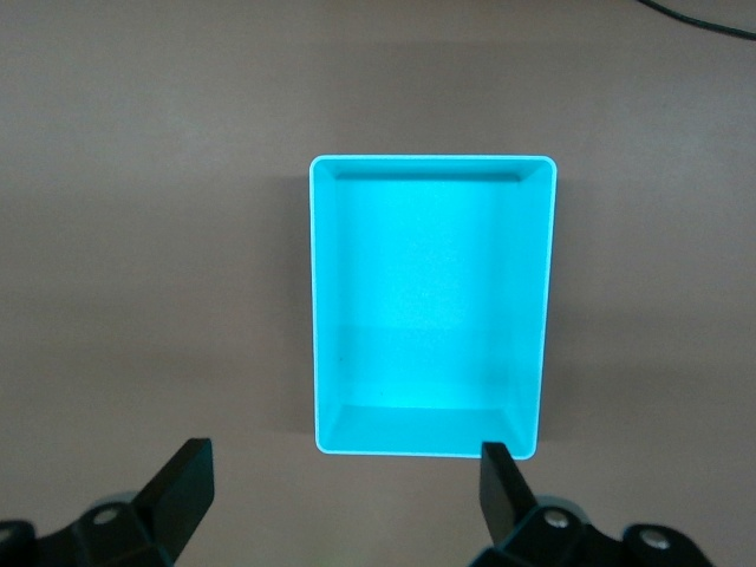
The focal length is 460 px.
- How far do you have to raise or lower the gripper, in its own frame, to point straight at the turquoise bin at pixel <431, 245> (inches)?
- 2.5 in up
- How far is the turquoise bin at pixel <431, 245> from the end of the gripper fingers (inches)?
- 16.2 in
